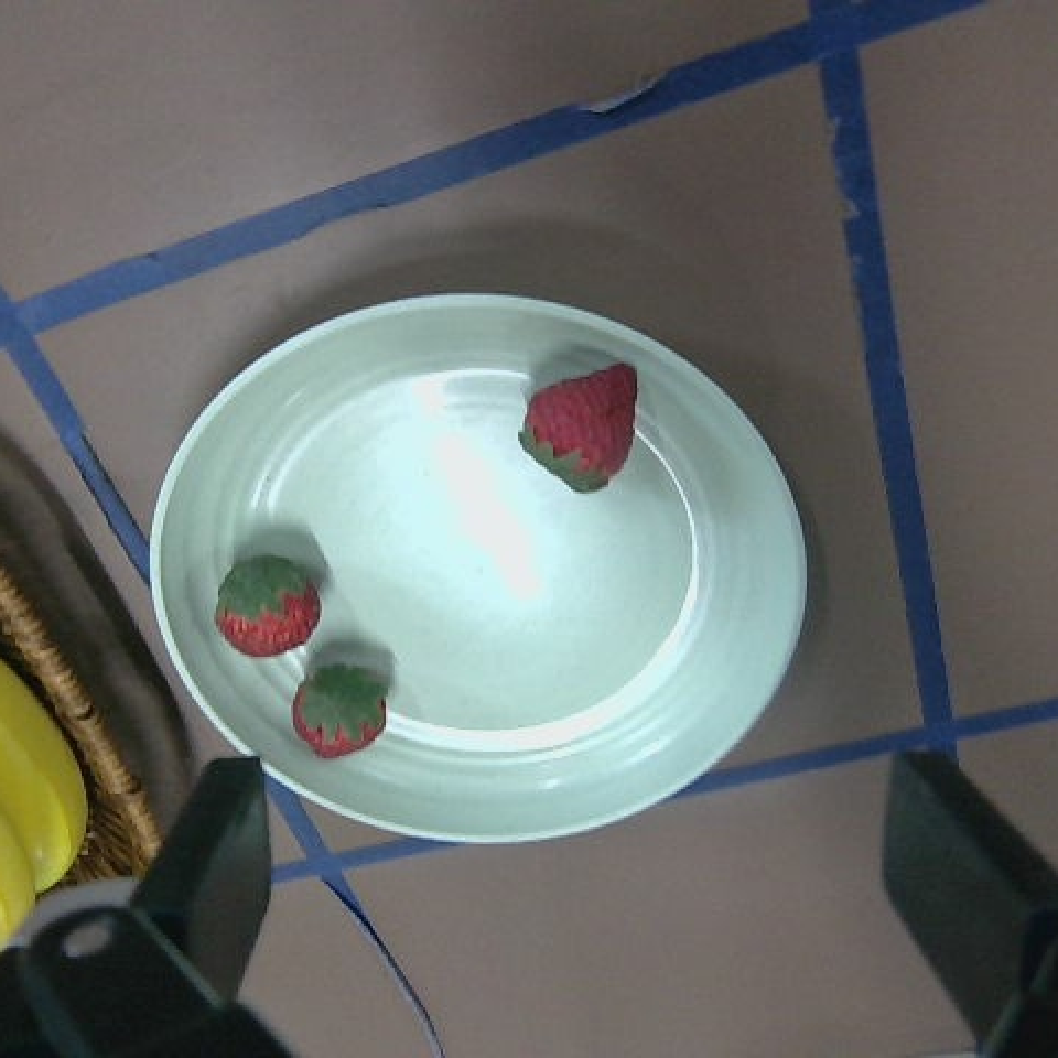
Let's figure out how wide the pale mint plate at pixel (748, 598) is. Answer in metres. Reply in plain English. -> That'd be about 0.196 meters.
